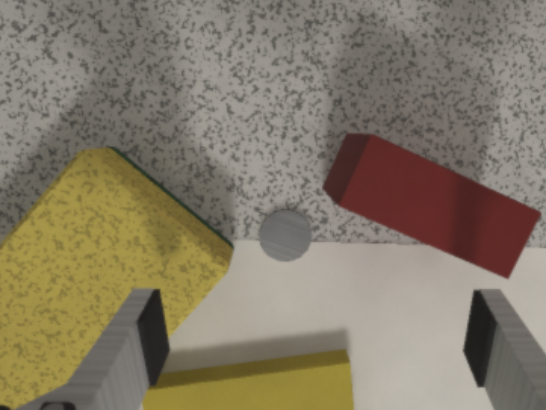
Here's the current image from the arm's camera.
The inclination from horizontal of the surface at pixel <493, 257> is 0 degrees.
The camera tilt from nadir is 9 degrees.
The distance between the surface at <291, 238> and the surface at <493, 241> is 3 inches.
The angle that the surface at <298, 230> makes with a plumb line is 90 degrees.
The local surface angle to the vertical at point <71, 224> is 90 degrees.
